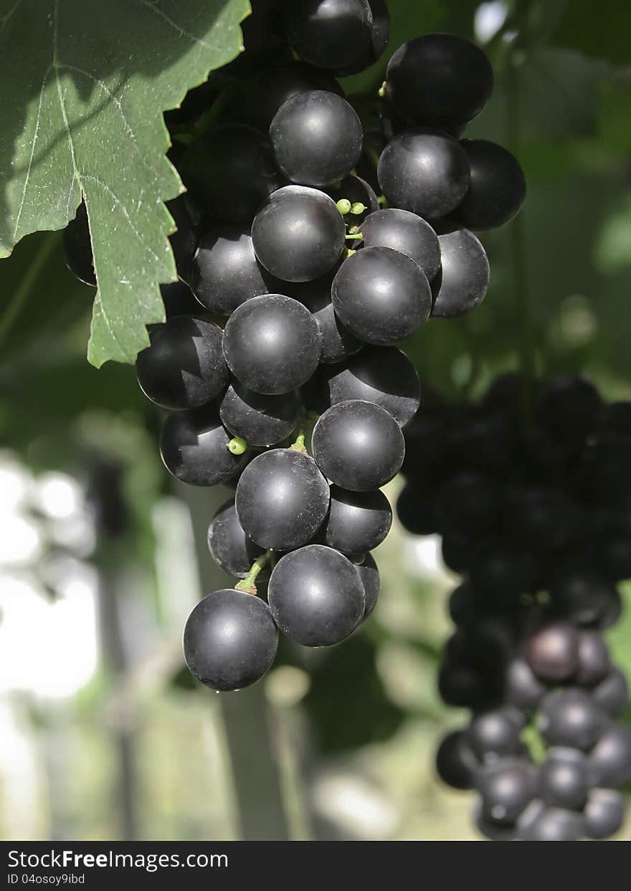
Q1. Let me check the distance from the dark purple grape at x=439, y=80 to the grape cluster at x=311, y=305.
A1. 1.7 inches

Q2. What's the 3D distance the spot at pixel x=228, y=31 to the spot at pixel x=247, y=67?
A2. It comes to 0.9 inches.

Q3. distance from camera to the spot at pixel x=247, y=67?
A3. Approximately 10.1 inches.

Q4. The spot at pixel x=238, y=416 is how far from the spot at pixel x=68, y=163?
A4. roughly 2.1 inches

